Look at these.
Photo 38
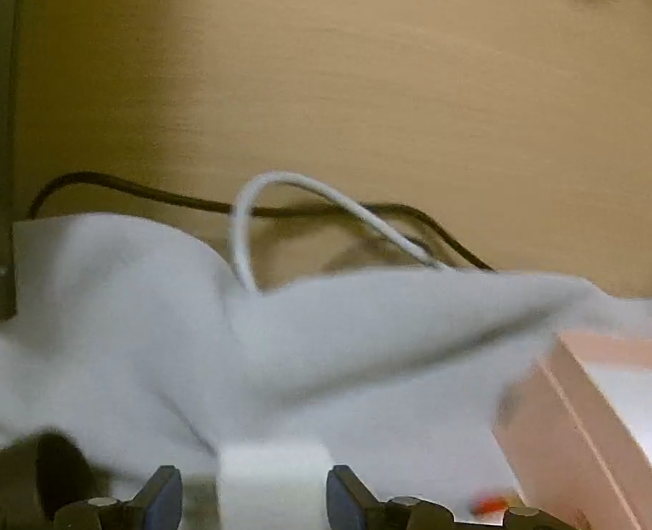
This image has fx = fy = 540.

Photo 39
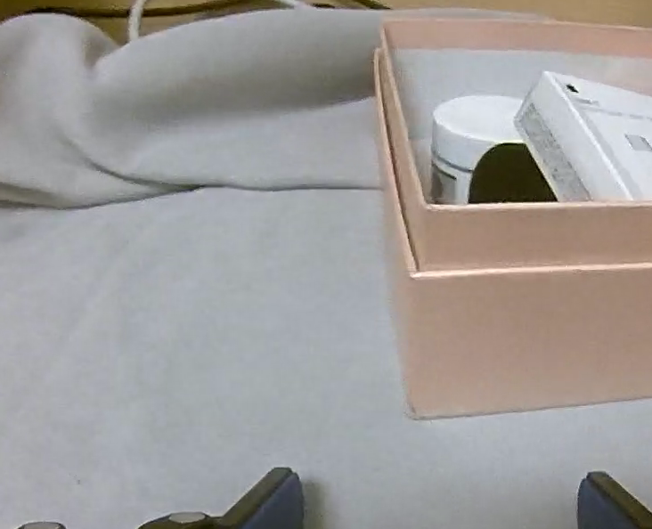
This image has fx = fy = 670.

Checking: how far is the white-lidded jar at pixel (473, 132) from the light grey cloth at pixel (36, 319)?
roughly 18.1 centimeters

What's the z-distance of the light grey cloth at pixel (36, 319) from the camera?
roughly 24.0 centimeters

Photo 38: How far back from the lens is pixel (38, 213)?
roughly 25.8 centimeters

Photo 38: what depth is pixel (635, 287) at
roughly 40.7 centimeters

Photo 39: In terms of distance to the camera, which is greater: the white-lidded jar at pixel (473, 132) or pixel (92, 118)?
pixel (92, 118)

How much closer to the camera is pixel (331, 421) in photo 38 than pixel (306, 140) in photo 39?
12.7 centimeters

